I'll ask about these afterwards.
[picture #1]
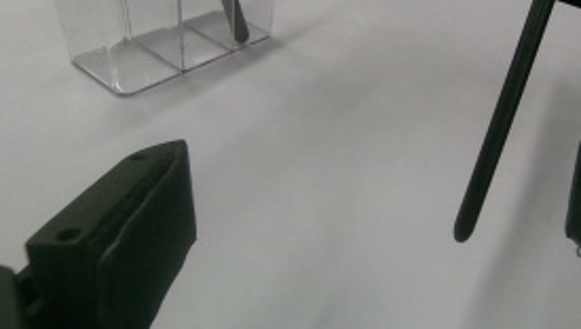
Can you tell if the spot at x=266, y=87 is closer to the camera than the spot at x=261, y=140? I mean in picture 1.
No.

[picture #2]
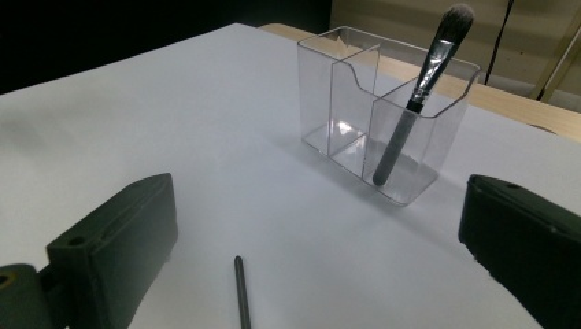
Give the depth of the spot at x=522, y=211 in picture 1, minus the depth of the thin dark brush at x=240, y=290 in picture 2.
3.7 cm.

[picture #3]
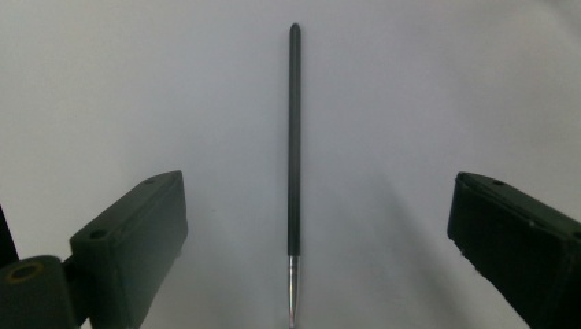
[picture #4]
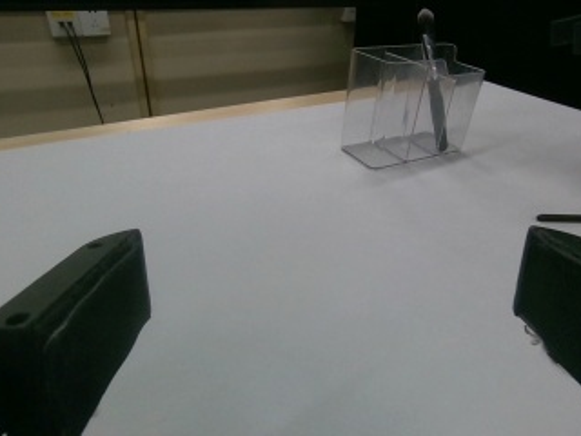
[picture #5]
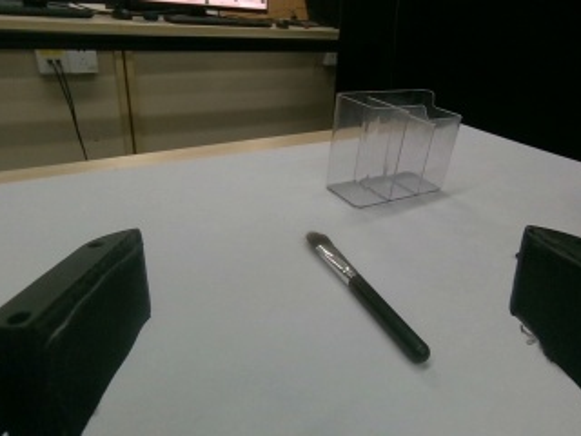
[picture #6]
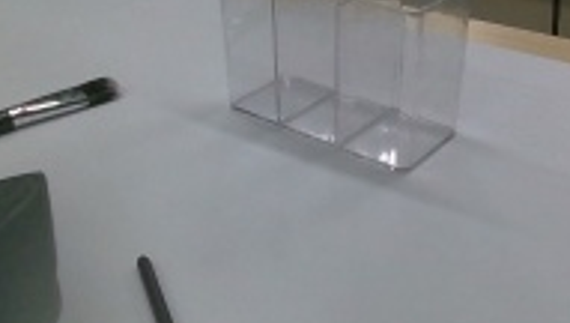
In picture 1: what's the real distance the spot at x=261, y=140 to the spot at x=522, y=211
Roughly 14.4 cm.

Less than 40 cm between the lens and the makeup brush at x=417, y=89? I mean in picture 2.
Yes.

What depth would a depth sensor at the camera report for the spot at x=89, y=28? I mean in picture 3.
Roughly 17.0 cm.

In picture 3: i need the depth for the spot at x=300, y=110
Roughly 14.9 cm.

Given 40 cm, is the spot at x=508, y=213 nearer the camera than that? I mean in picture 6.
Yes.

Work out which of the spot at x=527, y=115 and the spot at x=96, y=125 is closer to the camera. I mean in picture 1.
The spot at x=96, y=125.

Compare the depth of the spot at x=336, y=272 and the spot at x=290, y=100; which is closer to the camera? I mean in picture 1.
The spot at x=336, y=272.

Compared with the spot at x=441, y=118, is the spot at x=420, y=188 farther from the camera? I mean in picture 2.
Yes.

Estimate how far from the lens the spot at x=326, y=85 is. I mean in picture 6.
Roughly 33.3 cm.

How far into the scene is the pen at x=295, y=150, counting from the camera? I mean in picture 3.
Roughly 14.3 cm.

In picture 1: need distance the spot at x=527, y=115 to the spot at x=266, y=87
Roughly 17.5 cm.

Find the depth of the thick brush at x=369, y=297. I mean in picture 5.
Roughly 26.0 cm.

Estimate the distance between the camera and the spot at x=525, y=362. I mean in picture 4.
Roughly 20.5 cm.

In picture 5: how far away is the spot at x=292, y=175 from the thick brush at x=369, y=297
Roughly 22.2 cm.

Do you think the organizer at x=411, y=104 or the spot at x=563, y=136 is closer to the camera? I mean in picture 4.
The organizer at x=411, y=104.

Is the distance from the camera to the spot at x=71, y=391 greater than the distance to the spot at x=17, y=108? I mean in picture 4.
No.

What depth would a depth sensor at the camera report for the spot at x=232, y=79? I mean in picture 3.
Roughly 15.6 cm.

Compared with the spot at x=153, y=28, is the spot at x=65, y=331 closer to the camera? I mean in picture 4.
Yes.

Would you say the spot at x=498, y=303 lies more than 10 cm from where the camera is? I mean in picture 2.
Yes.

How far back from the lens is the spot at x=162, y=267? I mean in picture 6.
Roughly 27.4 cm.

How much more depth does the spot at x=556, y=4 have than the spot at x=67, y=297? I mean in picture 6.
Roughly 118.9 cm.

